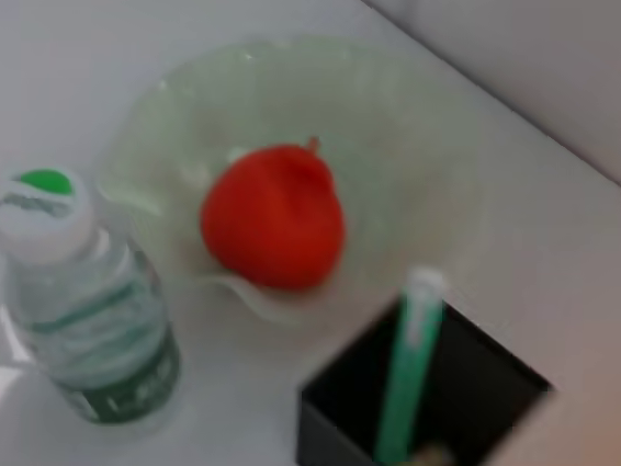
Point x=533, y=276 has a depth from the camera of 41.3 cm.
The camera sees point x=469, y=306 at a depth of 40.1 cm.
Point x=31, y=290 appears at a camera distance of 23.9 cm.
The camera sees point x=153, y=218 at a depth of 40.7 cm.
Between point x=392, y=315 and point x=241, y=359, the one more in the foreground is point x=392, y=315.
